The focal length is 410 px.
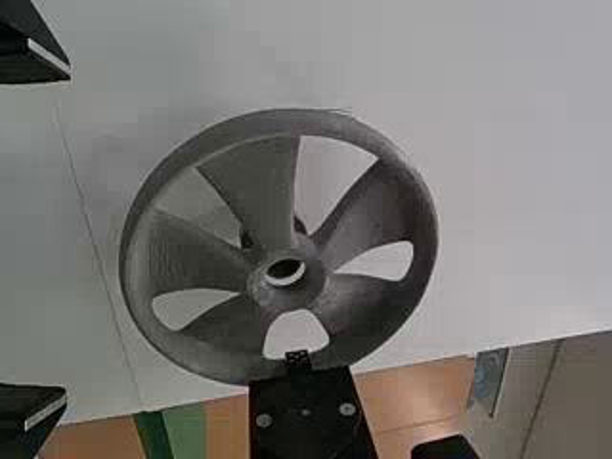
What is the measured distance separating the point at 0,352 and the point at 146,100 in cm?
36.6

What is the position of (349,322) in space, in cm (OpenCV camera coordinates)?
(4.5, 9.9, 44.6)

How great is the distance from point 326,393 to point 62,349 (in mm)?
363

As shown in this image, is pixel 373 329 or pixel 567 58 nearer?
pixel 373 329

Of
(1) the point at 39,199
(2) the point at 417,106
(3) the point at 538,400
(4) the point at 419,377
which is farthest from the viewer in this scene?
(3) the point at 538,400

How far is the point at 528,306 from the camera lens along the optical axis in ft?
2.145

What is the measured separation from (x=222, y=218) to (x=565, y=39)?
42.2 centimetres

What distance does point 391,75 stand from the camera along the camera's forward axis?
44.3 centimetres

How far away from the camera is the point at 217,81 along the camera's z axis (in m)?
0.401

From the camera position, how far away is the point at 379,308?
439 millimetres

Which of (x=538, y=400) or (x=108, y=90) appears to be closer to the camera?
(x=108, y=90)

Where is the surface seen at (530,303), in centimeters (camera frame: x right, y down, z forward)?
(33.5, 11.1, 65.1)

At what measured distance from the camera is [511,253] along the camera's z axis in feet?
1.954

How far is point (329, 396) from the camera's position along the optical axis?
1.066ft

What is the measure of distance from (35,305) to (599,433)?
2601 millimetres

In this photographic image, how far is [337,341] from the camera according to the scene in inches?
17.84

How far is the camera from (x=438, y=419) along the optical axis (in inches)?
59.04

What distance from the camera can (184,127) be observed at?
0.412 metres

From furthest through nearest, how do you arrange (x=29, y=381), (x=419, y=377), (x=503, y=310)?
(x=419, y=377) → (x=503, y=310) → (x=29, y=381)

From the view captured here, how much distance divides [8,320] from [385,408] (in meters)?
1.222

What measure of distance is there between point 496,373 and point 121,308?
1.743 meters

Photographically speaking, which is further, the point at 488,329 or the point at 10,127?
the point at 488,329

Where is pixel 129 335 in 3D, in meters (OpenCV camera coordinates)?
(-0.226, 0.136, 0.507)
